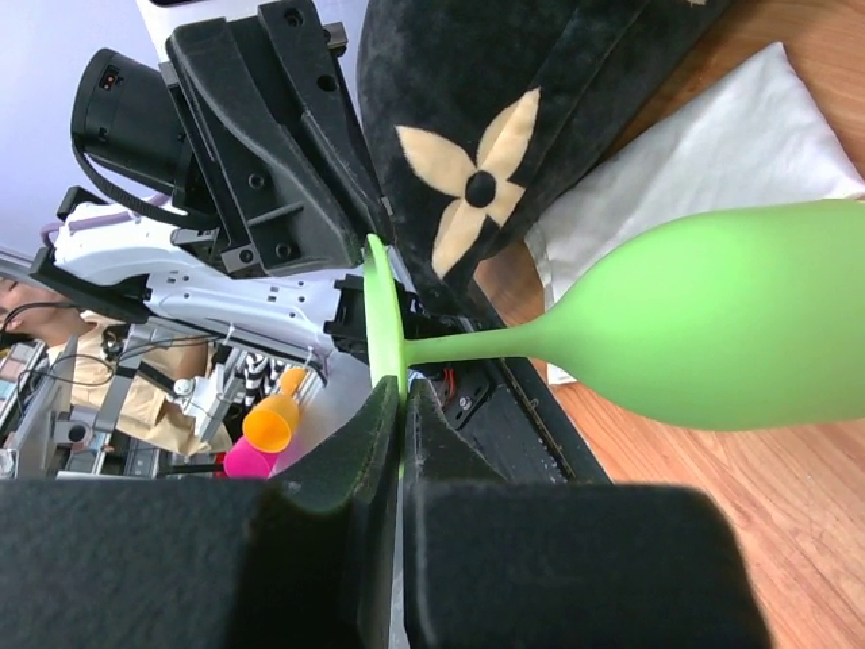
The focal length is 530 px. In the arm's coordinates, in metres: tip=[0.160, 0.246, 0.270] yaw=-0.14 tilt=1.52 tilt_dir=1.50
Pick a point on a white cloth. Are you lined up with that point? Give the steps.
White cloth: pixel (752, 142)
Going straight down, the gripper lands at: (805, 527)
Offset right in the image ≈ 0.067 m, after correcting for the viewing angle (in raw pixels, the point is left of the landing spot)
Offset up in the image ≈ 0.243 m
Image right, in the arm's axes = (cos(yaw), sin(yaw)) = (cos(-0.14), sin(-0.14)) = (0.990, -0.140)
Image up, in the arm's axes = (-sin(yaw), cos(yaw)) = (0.140, 0.990)
Move = offset right × image right + offset up × image up = 0.067 × (0.990, -0.140) + 0.243 × (0.140, 0.990) = (0.100, 0.231) m
Target = tip + move = (0.160, 0.246) + (0.100, 0.231) = (0.260, 0.477) m
Distance to move = √(0.100² + 0.231²) = 0.252 m
Lined up (within 0.02 m)? 0.252 ≥ 0.02, so no
